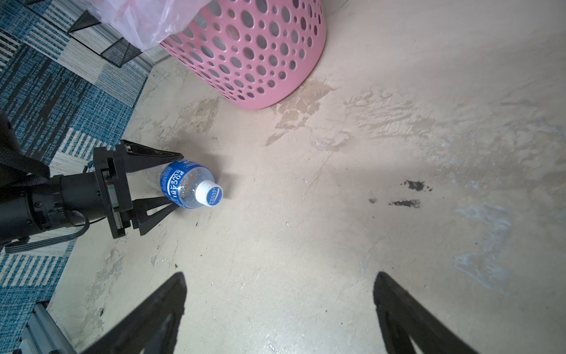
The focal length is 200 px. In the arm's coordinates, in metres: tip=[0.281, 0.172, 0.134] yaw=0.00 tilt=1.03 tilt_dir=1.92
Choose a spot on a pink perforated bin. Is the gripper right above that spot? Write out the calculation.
Pink perforated bin: at (245, 61)
Going straight down, the gripper lands at: (340, 285)
Gap right in the picture ≈ -0.052 m
Gap up in the picture ≈ 0.215 m
Picture right, in the arm's axes = (cos(yaw), sin(yaw)) = (cos(0.00), sin(0.00)) = (1.000, 0.000)
Picture up, in the arm's axes = (-sin(yaw), cos(yaw)) = (0.000, 1.000)
Move = gap right × picture right + gap up × picture up = -0.052 × (1.000, 0.000) + 0.215 × (0.000, 1.000) = (-0.052, 0.215) m
Target = tip + move = (0.281, 0.172) + (-0.052, 0.215) = (0.229, 0.387) m
Length of the move = √((-0.052)² + 0.215²) = 0.221 m
Lined up (within 0.02 m)? 0.221 ≥ 0.02, so no
